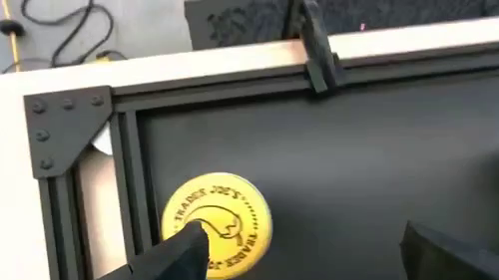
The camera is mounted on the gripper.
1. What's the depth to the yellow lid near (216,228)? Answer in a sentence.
The yellow lid near (216,228) has a depth from the camera of 14.2 cm.
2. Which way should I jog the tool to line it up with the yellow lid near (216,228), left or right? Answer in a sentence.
Horizontally, the yellow lid near (216,228) is offset from the gripper to the left.
